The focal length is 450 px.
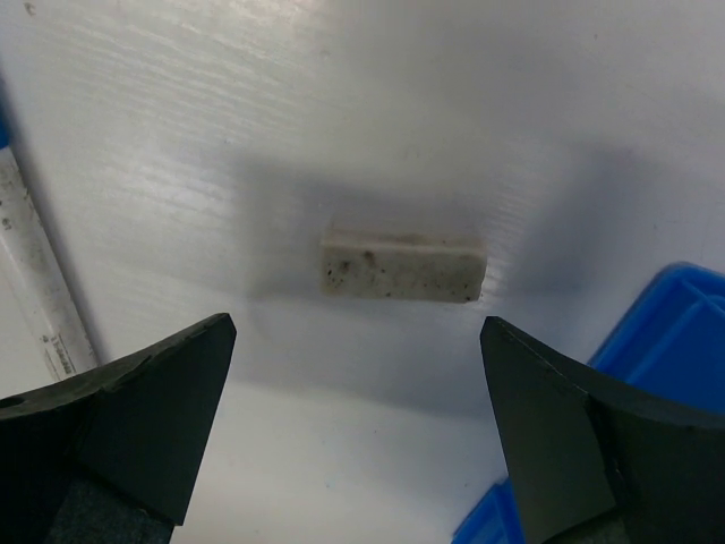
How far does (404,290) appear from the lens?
0.486ft

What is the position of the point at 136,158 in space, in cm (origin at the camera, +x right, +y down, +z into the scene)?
(-7.2, -3.4, 13.4)

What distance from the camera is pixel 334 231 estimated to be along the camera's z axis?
146 mm

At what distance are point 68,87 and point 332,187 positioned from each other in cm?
7.9

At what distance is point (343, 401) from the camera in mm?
187

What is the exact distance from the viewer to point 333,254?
0.142 meters

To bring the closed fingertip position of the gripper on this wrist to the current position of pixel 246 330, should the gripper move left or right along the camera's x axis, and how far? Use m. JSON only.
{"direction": "left", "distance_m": 0.042}

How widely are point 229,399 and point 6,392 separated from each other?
0.092 m

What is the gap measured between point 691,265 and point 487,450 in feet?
0.377

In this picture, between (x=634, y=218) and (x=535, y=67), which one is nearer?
(x=535, y=67)

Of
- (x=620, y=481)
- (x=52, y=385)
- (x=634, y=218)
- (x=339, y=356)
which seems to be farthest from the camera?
(x=339, y=356)

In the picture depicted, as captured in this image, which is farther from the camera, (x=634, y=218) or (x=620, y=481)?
(x=634, y=218)

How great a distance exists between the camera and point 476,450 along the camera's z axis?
20.4 cm

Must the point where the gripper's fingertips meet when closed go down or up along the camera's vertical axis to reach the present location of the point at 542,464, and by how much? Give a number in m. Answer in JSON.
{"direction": "down", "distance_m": 0.023}

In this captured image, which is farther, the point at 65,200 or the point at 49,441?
the point at 65,200

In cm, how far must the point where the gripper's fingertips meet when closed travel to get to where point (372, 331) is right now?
2.1

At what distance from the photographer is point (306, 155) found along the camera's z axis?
5.29 inches

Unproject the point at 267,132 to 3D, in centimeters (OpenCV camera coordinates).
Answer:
(-3.1, -4.0, 13.1)

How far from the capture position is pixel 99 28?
0.116 m

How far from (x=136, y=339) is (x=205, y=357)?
0.061 meters

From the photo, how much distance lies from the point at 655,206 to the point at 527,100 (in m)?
0.058

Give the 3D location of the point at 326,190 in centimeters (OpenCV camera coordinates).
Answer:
(-1.4, -2.4, 14.0)

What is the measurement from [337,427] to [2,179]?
14.9 centimetres

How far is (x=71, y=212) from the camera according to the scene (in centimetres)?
14.2

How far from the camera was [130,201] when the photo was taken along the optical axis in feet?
0.461

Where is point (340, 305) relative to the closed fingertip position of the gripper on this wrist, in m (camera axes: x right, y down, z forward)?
(-0.006, -0.006, 0.013)

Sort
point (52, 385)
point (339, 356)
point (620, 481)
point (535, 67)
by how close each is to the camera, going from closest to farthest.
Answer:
point (620, 481), point (52, 385), point (535, 67), point (339, 356)
